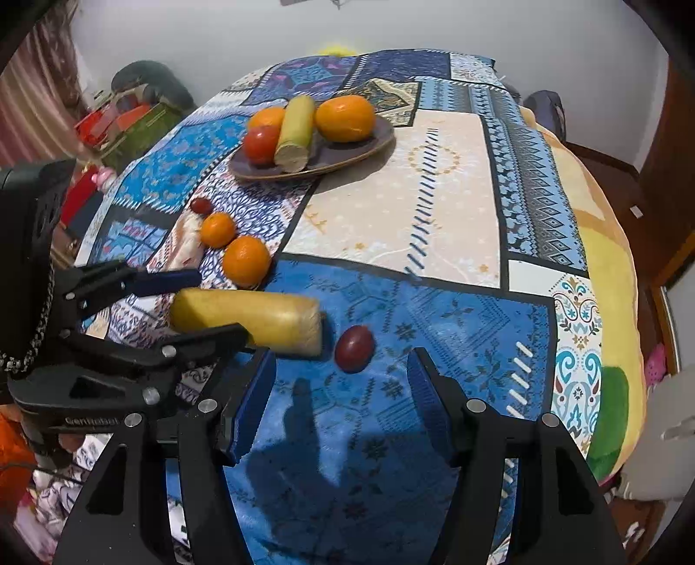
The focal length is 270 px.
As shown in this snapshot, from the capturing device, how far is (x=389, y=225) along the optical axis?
0.202 m

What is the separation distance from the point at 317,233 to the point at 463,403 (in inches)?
6.51

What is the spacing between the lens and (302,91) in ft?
1.406

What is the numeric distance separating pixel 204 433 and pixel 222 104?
2.075 feet

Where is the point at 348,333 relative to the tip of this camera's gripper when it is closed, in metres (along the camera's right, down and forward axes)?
(0.004, -0.010, 0.024)

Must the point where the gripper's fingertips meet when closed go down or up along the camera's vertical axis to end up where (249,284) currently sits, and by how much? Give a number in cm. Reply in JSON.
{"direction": "up", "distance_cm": 3.9}

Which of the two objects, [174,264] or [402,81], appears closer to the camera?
[174,264]

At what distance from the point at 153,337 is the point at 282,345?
121 mm

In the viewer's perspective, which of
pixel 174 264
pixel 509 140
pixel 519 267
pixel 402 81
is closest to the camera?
pixel 519 267

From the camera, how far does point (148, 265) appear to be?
0.241 metres

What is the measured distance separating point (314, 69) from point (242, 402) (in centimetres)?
65.9

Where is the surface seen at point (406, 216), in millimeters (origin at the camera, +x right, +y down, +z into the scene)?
(53, -57, 205)

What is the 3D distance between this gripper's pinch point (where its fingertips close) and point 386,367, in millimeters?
36

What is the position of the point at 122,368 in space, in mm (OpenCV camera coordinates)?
(-96, 36, 86)

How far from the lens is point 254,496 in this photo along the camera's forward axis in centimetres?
11.3

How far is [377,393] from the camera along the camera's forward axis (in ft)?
0.470

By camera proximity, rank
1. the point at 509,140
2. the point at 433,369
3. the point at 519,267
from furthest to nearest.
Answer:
the point at 509,140 → the point at 519,267 → the point at 433,369

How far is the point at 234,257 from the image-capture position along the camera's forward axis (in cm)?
17.8

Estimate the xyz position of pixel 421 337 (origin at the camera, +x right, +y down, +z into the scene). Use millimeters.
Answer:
(50, 30, 157)

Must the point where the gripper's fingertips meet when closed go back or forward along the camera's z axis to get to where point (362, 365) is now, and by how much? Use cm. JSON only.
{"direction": "forward", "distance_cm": 2.1}

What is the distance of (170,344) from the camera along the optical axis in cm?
10.6

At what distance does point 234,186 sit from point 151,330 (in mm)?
180

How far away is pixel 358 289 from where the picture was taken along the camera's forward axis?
0.586 feet

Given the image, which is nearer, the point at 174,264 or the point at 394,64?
the point at 174,264

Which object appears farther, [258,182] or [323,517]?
[258,182]

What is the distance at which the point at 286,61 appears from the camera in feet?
1.597

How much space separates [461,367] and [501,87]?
1.647 feet
